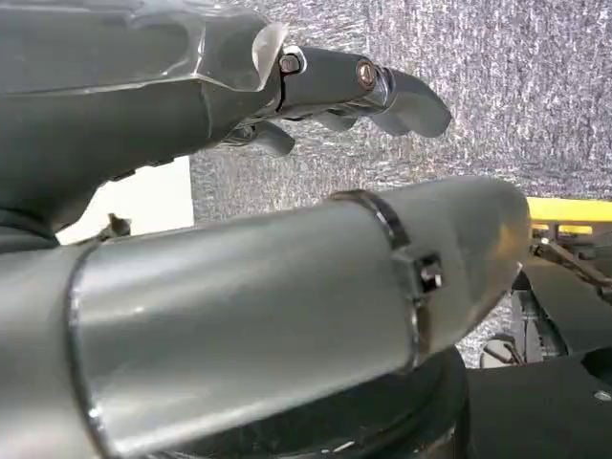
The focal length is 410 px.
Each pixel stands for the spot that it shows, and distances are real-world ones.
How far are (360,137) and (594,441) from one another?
0.584 metres

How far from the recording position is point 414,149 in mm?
610

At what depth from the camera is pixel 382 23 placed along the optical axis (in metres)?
0.617

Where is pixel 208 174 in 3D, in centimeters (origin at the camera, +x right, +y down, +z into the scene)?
(-21.9, -12.6, 96.1)

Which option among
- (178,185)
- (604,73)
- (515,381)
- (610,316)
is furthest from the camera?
(178,185)

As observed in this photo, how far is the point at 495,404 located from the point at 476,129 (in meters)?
0.464

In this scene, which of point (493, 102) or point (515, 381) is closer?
point (515, 381)

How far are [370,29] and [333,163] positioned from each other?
22.3 cm

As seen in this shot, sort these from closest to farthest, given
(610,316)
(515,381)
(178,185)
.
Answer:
1. (515,381)
2. (610,316)
3. (178,185)

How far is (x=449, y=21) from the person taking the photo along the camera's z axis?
0.550 metres

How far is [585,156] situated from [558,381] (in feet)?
1.294

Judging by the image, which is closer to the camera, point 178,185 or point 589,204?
point 589,204

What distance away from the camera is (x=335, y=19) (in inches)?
26.57

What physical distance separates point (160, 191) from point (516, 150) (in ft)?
2.562

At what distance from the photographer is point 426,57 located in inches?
22.77

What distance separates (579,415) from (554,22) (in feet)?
1.610

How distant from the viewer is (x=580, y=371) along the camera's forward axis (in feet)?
0.592

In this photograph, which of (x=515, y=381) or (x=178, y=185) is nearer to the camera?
(x=515, y=381)

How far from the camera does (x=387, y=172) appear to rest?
2.122 ft

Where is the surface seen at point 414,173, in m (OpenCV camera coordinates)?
(0.167, -0.086, 0.615)

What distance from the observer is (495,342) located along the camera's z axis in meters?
0.563

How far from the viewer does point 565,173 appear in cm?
47.7

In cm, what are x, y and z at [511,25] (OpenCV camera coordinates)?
(26.1, -26.1, 49.7)
